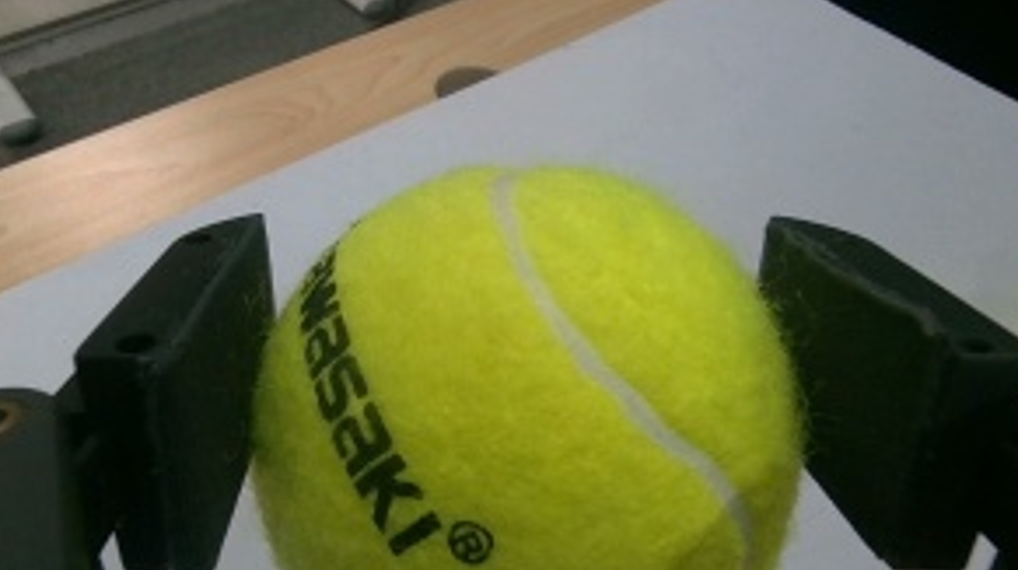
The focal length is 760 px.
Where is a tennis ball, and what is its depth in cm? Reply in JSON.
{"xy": [529, 421], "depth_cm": 7.8}
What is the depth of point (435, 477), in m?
0.080
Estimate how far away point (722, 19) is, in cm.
49.0
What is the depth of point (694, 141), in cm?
40.6
